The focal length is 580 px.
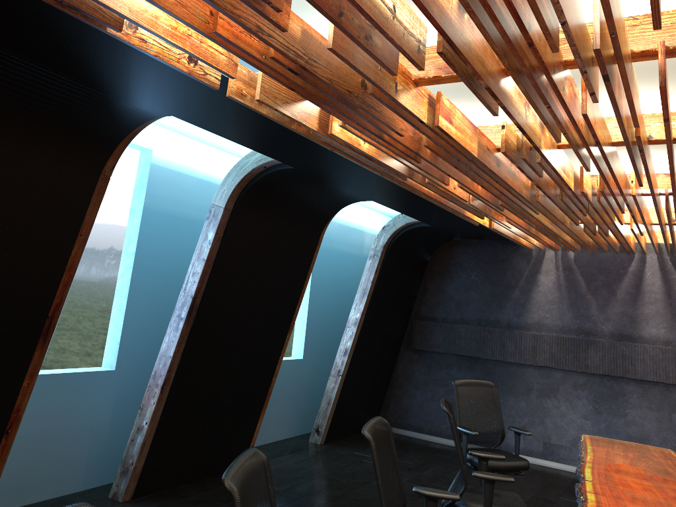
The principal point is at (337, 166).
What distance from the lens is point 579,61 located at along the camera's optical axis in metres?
2.26

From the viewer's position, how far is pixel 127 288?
19.2ft

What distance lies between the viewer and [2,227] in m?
3.71

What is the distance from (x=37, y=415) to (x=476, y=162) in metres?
4.27

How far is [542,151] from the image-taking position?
3554 mm

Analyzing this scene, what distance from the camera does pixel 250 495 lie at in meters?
2.35

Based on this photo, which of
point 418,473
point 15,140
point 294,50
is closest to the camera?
point 294,50

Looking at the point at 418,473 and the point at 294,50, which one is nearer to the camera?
the point at 294,50

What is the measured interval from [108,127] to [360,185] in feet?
8.15

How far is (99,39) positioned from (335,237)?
6819 mm

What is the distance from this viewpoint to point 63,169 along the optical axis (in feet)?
13.0

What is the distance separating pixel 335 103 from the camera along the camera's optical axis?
3.07 m

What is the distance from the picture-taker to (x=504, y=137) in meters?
3.61

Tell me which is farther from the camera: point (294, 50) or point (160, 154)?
point (160, 154)

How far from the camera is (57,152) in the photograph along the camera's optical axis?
12.7 feet

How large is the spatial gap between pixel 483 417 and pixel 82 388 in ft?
13.1

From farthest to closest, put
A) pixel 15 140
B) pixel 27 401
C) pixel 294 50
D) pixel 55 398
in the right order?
pixel 55 398 > pixel 27 401 > pixel 15 140 > pixel 294 50

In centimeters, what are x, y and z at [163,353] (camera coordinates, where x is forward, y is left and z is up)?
(530, 160, -171)

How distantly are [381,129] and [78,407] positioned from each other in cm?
407

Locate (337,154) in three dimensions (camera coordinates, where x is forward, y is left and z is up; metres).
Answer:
(4.57, 0.01, 0.09)

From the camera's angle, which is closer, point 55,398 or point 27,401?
point 27,401

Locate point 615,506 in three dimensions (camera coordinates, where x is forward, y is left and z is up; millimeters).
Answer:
(3664, -1757, -2152)

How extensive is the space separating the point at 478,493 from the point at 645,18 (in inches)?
146
